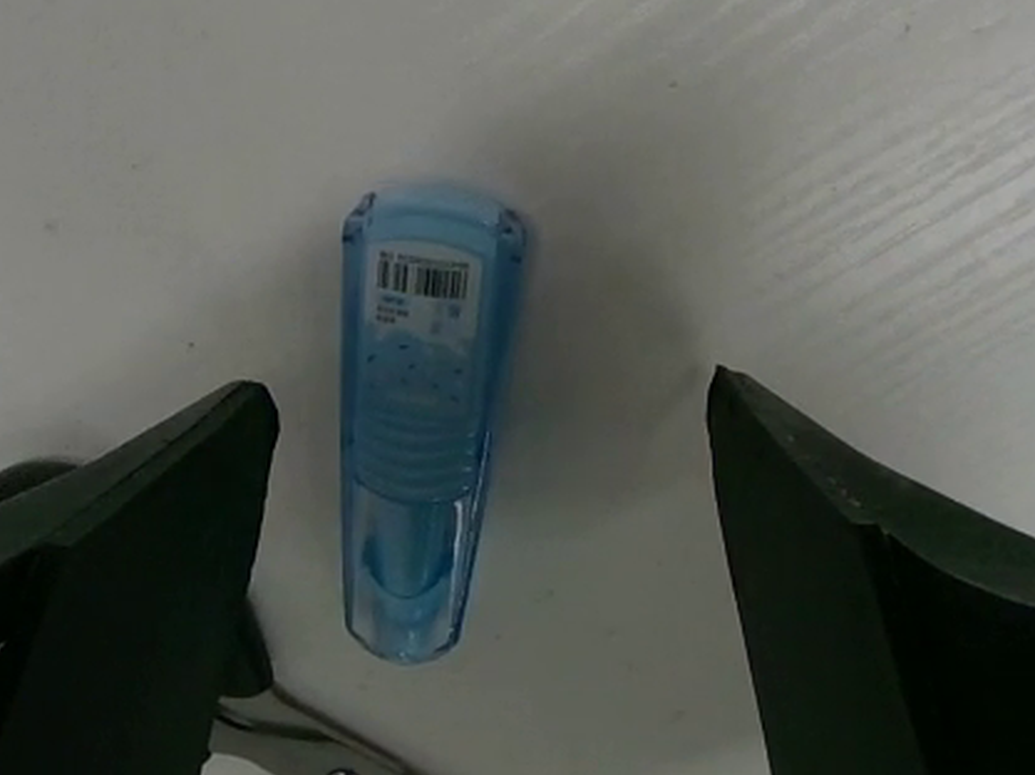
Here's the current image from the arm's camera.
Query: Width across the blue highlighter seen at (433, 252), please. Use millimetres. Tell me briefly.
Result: The span of the blue highlighter seen at (433, 252) from edge to edge is 24 millimetres.
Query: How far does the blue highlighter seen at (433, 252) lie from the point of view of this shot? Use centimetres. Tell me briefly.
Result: The distance from the camera to the blue highlighter seen at (433, 252) is 14.0 centimetres.
